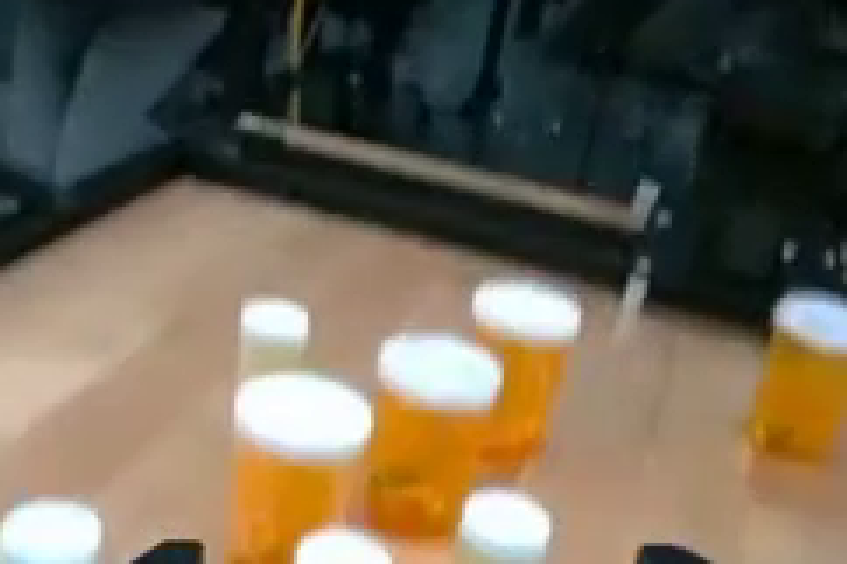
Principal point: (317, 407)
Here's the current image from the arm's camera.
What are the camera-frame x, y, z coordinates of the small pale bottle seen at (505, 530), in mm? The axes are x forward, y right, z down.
(323, 53, 35)
